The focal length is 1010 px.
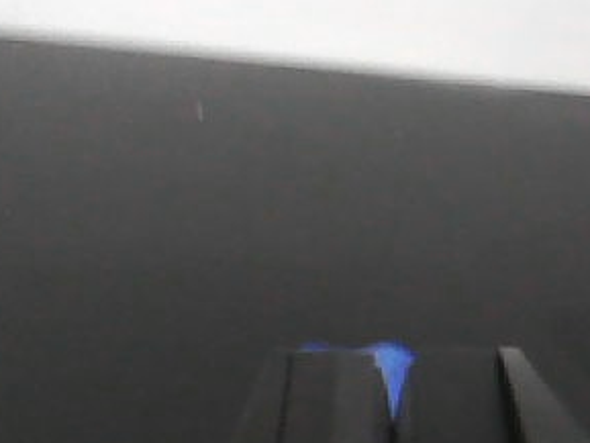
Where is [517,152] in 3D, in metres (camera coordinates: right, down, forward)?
(0.174, -0.054, 0.776)

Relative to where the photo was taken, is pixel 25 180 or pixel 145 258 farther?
pixel 25 180

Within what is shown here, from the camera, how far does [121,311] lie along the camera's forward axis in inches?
22.54

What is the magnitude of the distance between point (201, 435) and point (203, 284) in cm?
12.5

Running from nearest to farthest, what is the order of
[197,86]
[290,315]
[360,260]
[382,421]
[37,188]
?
1. [382,421]
2. [290,315]
3. [360,260]
4. [37,188]
5. [197,86]

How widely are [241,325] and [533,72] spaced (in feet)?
1.466

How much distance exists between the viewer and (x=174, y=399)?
512mm

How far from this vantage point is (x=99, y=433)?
0.489 meters

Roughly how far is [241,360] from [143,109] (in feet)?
1.042

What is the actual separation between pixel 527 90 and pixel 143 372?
0.490 metres

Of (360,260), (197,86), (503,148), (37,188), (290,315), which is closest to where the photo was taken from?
(290,315)

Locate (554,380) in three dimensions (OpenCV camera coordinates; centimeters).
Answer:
(13.9, 8.6, 53.9)

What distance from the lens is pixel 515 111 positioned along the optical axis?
0.845 m

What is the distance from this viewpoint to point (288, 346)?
552 mm

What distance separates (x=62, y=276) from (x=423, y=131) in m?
0.325

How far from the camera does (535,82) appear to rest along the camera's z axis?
893 millimetres

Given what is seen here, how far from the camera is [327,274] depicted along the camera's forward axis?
2.017ft

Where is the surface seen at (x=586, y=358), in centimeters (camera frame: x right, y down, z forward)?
(16.3, 7.7, 55.7)

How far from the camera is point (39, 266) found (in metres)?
0.606

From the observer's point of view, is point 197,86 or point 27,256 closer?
point 27,256

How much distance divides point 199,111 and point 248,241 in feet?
0.638

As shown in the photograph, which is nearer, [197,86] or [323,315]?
[323,315]

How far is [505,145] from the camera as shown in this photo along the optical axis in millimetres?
782
